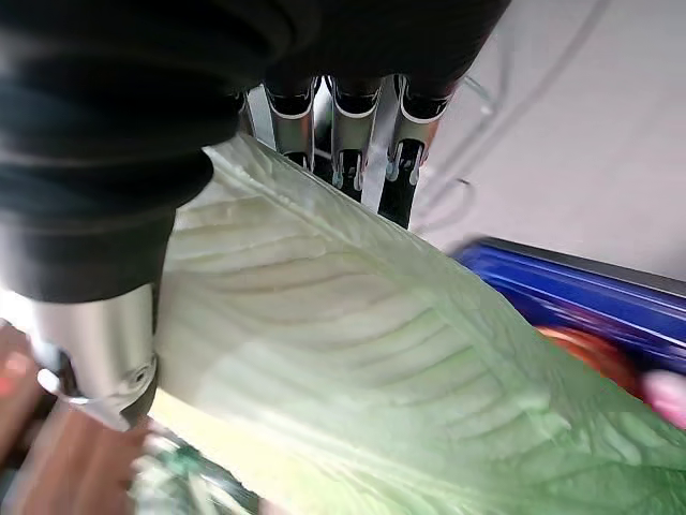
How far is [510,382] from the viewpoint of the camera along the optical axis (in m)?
0.12

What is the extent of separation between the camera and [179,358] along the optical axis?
152 millimetres

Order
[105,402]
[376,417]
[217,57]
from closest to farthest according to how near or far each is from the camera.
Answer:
[217,57], [105,402], [376,417]

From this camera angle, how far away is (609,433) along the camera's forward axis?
12.1 cm

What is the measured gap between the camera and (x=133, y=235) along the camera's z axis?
0.06 metres

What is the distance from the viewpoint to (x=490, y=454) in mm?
119

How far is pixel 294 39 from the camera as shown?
6.7 centimetres

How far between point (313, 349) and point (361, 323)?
0.110ft

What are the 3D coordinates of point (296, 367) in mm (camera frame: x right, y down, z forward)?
(-14, 44, 159)

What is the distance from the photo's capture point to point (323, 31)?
0.07 metres

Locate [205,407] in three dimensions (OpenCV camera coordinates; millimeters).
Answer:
(-56, 61, 158)

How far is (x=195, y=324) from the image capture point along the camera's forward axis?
15.3 centimetres

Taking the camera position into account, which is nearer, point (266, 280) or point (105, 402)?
point (105, 402)

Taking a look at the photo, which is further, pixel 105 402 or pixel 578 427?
pixel 578 427

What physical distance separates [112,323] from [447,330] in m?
0.10

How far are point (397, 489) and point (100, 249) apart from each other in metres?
0.12

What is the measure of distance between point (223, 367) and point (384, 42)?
5.37 inches

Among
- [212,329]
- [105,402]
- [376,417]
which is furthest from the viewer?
[212,329]

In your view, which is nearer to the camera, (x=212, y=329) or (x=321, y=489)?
(x=321, y=489)

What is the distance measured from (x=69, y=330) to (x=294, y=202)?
0.250ft

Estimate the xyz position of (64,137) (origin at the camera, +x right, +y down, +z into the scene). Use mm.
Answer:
(-37, -19, 49)

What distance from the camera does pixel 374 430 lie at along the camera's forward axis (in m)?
0.12

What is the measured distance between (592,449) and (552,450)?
0.02 m
